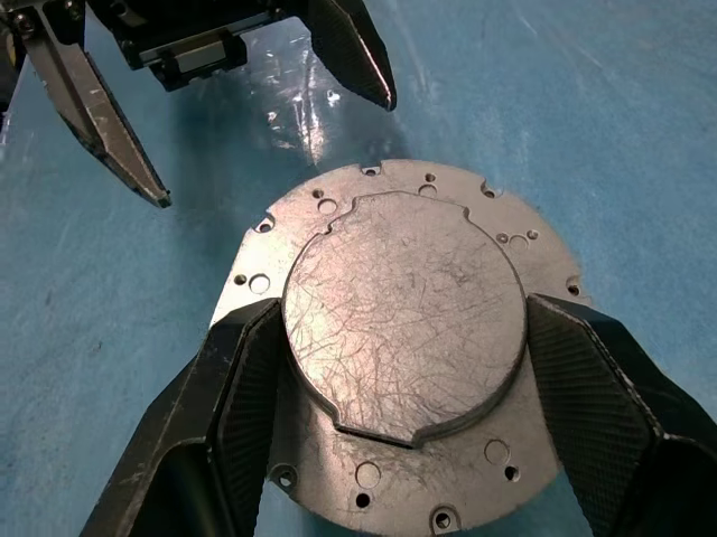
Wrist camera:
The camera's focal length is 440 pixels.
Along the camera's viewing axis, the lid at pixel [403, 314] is 0.09 m out.
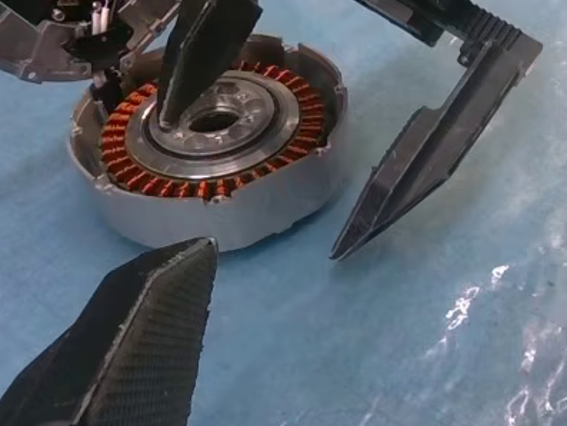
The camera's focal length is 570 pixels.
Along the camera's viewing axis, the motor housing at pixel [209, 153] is 0.19 m out.
